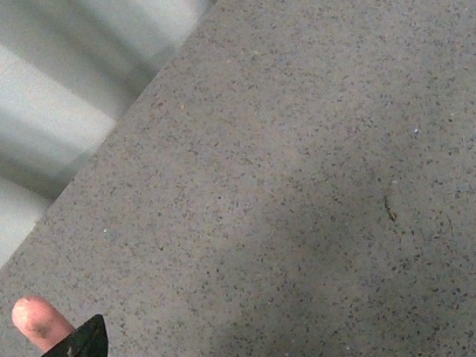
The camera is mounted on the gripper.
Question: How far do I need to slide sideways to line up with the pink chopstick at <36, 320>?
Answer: It's 4.8 cm to the left.

